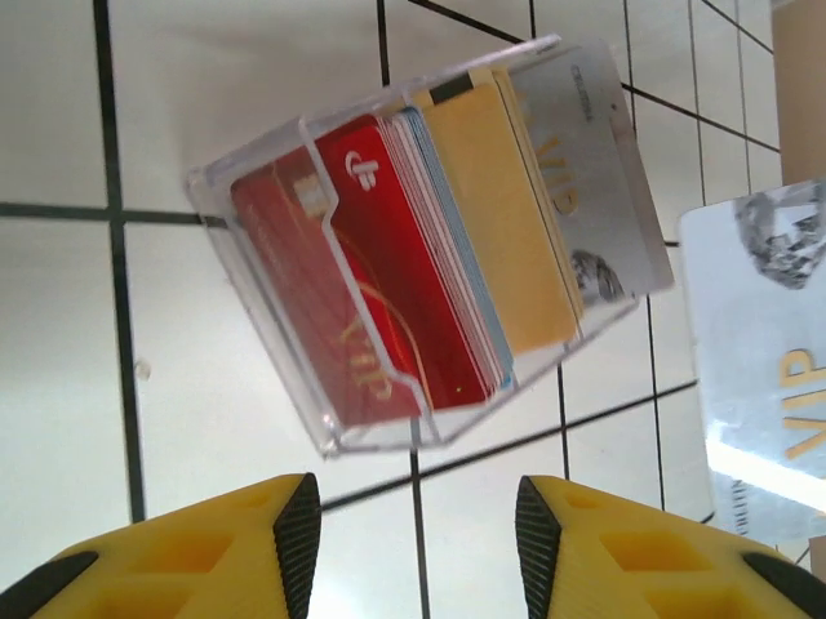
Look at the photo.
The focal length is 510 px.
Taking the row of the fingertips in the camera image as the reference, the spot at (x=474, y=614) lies below it.
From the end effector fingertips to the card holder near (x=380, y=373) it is 2.6 inches.
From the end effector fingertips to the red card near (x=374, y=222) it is 3.0 inches.
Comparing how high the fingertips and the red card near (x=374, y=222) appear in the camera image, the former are lower.
